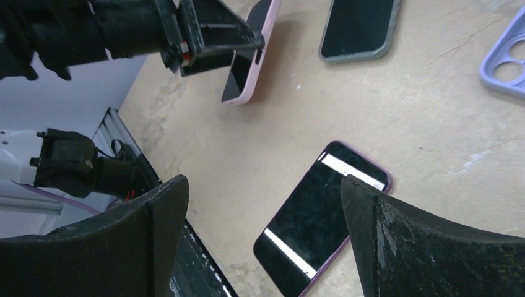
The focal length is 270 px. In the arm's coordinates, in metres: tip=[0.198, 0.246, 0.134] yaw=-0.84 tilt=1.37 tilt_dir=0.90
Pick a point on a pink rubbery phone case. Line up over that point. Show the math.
Pink rubbery phone case: at (245, 96)
Going straight down, the gripper lands at: (352, 213)
Error right in the image ≈ -0.087 m
Error up in the image ≈ 0.133 m
Image right, in the arm's axes = (cos(yaw), sin(yaw)) = (cos(-0.84), sin(-0.84)) = (0.667, -0.745)
Image up, in the arm's axes = (-sin(yaw), cos(yaw)) = (0.745, 0.667)
Move = error right × image right + error up × image up = -0.087 × (0.667, -0.745) + 0.133 × (0.745, 0.667) = (0.041, 0.154) m
Goal = tip + move = (0.198, 0.246) + (0.041, 0.154) = (0.239, 0.400) m
Distance to move = √(0.041² + 0.154²) = 0.159 m
Lined up before the move (within 0.02 m)? 0.159 ≥ 0.02, so no
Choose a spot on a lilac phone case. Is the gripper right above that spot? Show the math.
Lilac phone case: at (498, 57)
Going straight down, the gripper lands at: (352, 213)
Error right in the image ≈ 0.129 m
Error up in the image ≈ 0.099 m
Image right, in the arm's axes = (cos(yaw), sin(yaw)) = (cos(-0.84), sin(-0.84)) = (0.667, -0.745)
Image up, in the arm's axes = (-sin(yaw), cos(yaw)) = (0.745, 0.667)
Move = error right × image right + error up × image up = 0.129 × (0.667, -0.745) + 0.099 × (0.745, 0.667) = (0.160, -0.030) m
Goal = tip + move = (0.198, 0.246) + (0.160, -0.030) = (0.358, 0.216) m
Distance to move = √(0.160² + (-0.030)²) = 0.163 m
Lined up (within 0.02 m)? 0.163 ≥ 0.02, so no
